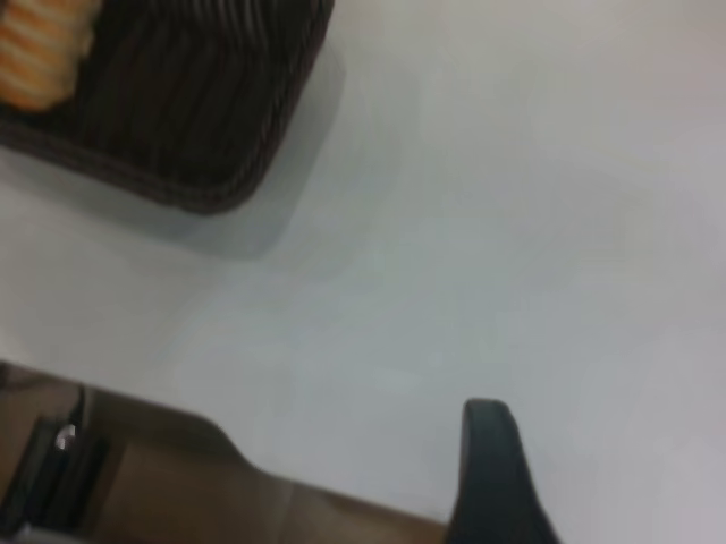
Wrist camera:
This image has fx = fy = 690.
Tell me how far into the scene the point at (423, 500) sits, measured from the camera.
The point at (423, 500) sits about 47.9 cm away.
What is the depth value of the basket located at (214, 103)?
That's 54.8 cm.
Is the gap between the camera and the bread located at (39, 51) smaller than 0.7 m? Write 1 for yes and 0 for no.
1
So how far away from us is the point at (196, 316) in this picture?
The camera is 51.7 cm from the point at (196, 316).
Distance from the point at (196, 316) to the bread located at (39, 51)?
Estimated: 22.4 cm.
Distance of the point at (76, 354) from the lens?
51.0 cm from the camera.
